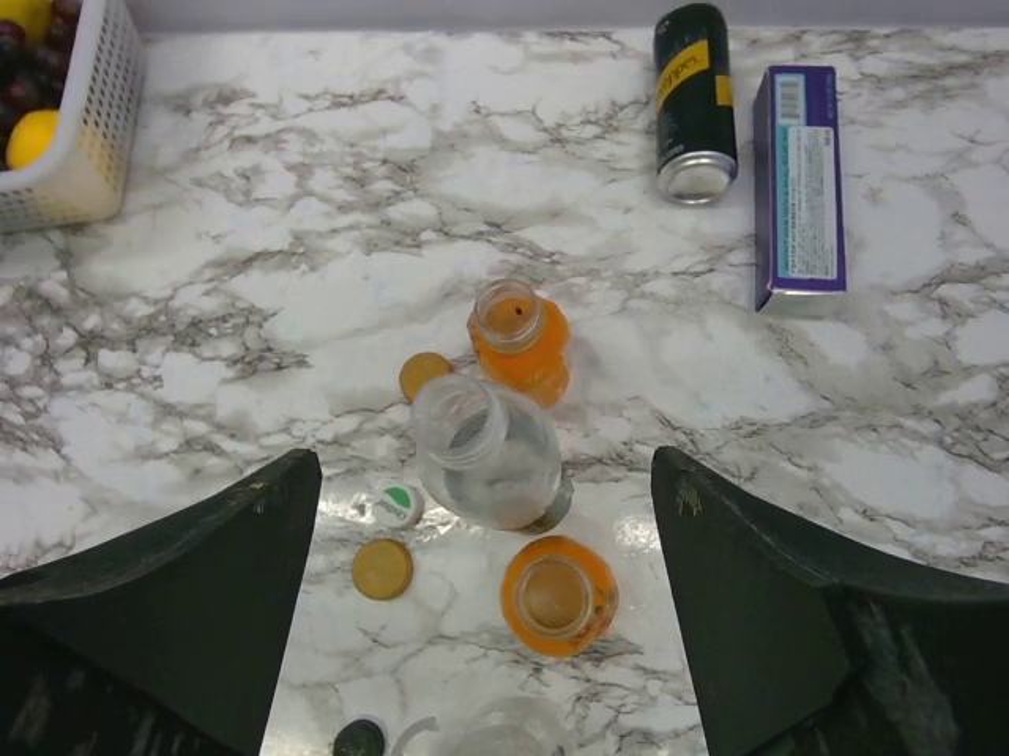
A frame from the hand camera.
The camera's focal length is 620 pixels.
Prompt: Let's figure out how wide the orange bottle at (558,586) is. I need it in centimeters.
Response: Just about 5.7 centimeters.

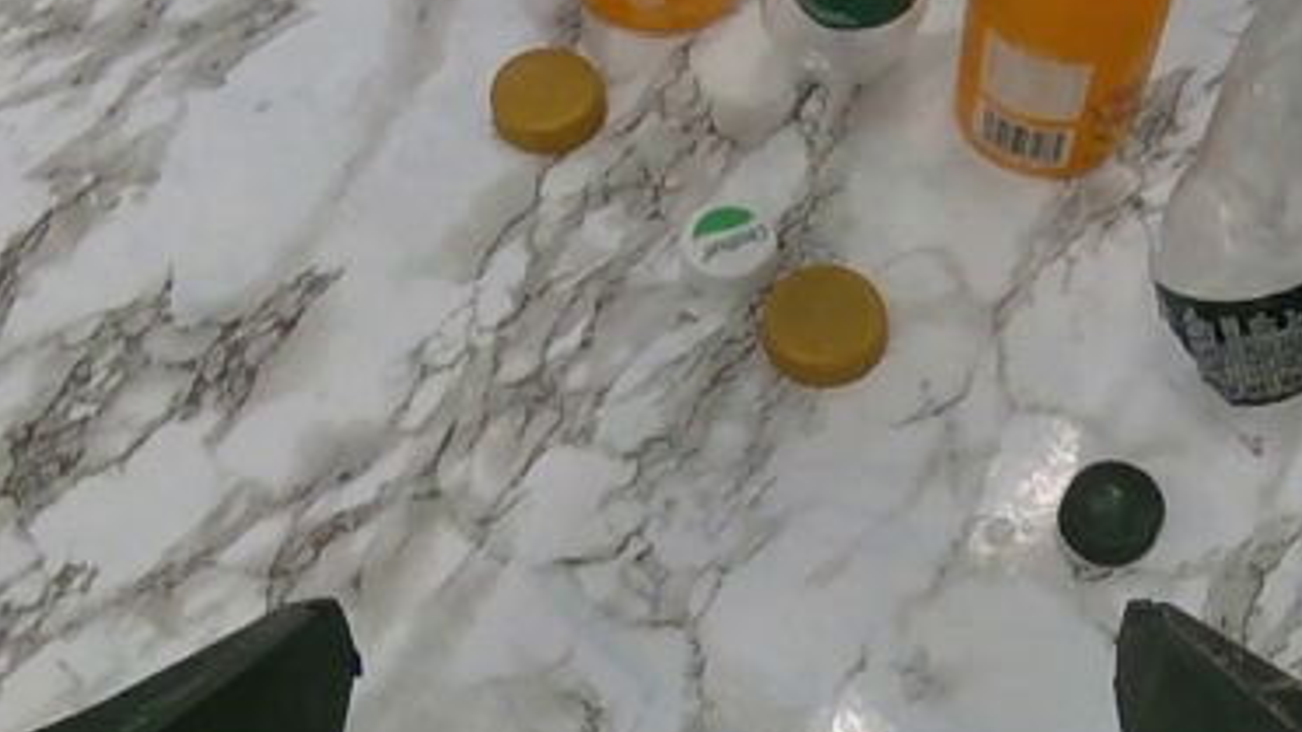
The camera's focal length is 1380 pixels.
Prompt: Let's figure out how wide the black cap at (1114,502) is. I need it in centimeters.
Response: Just about 2.8 centimeters.

